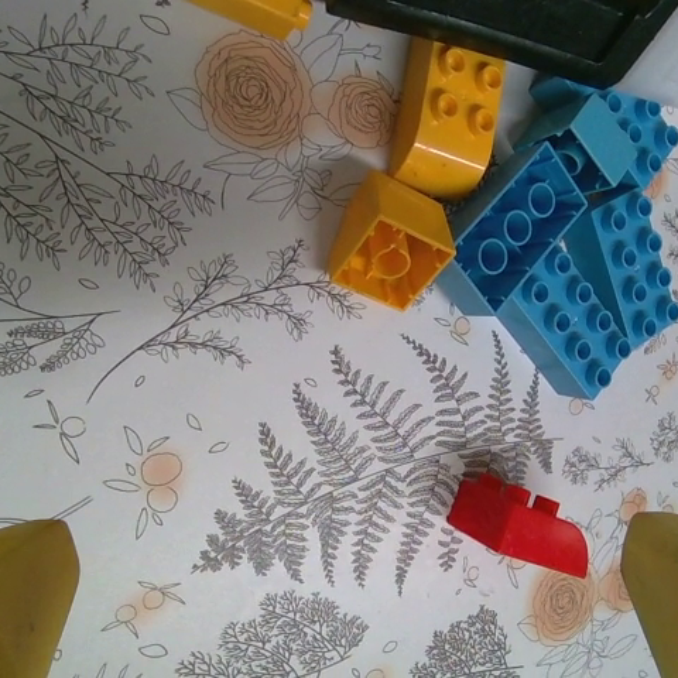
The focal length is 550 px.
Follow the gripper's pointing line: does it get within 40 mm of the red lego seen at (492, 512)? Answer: no
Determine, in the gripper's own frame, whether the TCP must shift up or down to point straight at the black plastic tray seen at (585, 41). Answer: up
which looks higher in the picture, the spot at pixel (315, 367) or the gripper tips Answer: the spot at pixel (315, 367)
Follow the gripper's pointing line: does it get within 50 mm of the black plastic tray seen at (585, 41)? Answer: no
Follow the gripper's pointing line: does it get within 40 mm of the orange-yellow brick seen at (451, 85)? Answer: no
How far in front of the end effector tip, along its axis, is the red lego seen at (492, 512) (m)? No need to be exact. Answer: 0.09
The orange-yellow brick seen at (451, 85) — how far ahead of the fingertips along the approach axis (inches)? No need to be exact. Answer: 6
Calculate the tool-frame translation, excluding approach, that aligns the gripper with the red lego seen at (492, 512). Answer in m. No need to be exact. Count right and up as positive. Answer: 0.06, -0.08
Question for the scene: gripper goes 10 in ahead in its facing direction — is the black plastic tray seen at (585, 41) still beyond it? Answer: no
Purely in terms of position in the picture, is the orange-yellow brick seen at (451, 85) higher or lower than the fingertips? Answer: higher
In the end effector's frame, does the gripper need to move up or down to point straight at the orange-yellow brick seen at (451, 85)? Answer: up
